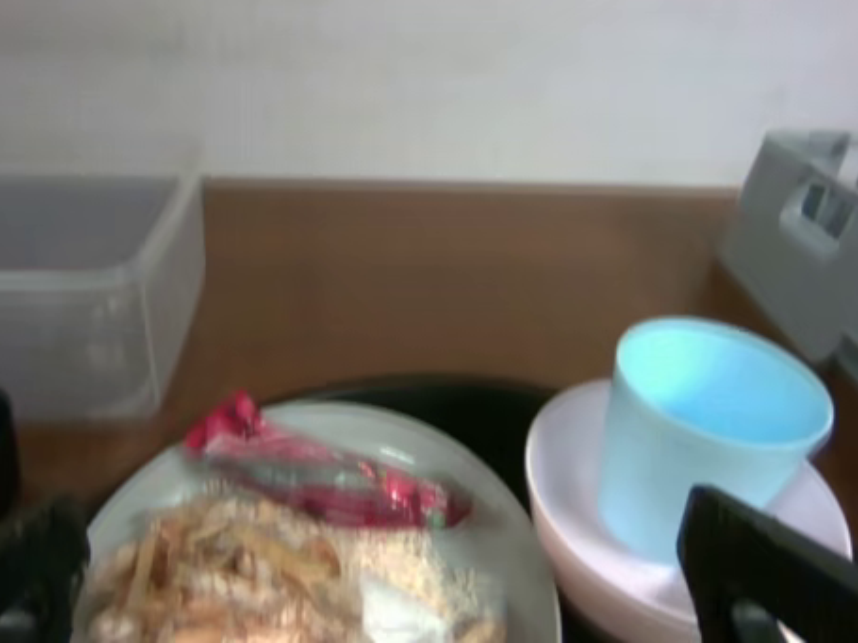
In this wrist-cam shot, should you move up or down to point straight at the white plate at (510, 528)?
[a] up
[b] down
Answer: b
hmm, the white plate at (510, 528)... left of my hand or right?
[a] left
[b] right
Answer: b
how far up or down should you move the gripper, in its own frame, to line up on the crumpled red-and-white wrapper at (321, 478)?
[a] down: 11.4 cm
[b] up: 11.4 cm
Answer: a
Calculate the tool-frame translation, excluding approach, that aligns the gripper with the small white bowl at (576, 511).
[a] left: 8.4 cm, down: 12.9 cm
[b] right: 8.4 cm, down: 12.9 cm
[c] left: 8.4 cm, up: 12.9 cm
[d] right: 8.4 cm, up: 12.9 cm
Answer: b
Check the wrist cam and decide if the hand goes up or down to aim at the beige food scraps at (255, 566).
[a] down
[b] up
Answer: a
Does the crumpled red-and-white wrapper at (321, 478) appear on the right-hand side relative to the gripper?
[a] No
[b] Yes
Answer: a
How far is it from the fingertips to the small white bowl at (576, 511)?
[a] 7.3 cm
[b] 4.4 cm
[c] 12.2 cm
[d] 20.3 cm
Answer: d
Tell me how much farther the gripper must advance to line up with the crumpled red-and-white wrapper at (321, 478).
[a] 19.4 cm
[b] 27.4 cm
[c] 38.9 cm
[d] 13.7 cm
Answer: d
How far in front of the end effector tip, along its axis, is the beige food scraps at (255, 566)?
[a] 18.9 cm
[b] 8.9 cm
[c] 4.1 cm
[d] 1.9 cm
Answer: b
